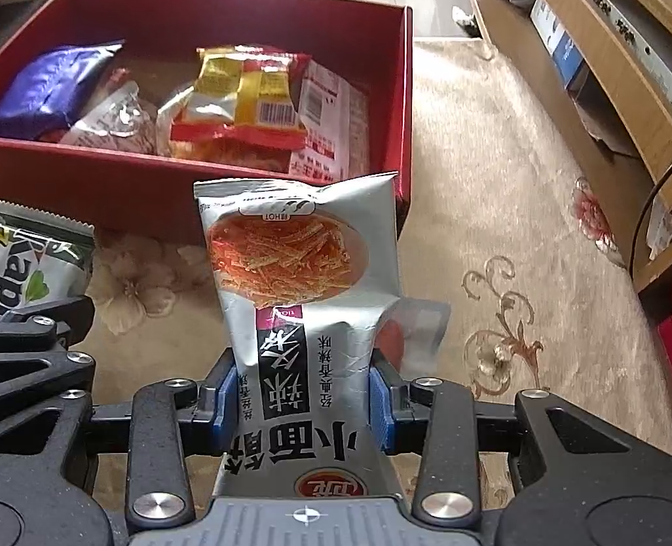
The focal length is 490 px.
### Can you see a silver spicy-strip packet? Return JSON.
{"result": true}

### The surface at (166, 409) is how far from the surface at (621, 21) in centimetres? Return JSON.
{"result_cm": 57.6}

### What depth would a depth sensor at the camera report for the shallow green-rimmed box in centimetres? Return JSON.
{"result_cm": null}

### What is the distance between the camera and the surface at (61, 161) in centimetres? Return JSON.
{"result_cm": 20.9}

